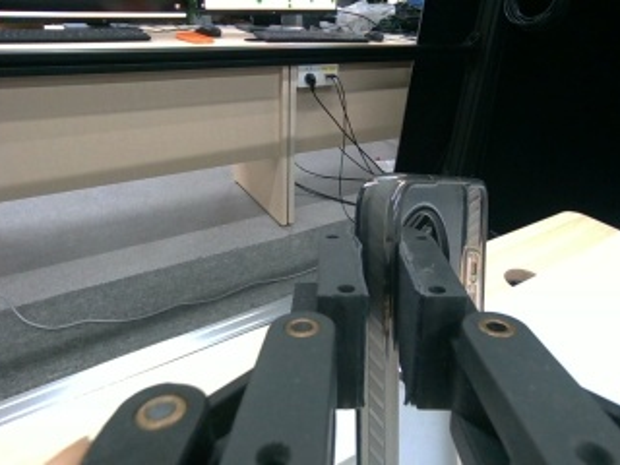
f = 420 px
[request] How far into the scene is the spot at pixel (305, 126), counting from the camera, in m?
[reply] 1.640 meters
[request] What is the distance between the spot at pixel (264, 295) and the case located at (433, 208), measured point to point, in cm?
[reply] 138.6 centimeters
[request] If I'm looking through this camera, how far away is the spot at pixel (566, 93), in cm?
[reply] 113.0 centimeters
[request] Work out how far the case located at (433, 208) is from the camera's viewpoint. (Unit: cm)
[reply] 11.9 centimeters
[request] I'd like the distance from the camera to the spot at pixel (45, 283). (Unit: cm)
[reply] 151.9 centimeters
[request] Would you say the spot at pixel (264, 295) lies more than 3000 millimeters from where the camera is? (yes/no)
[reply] no
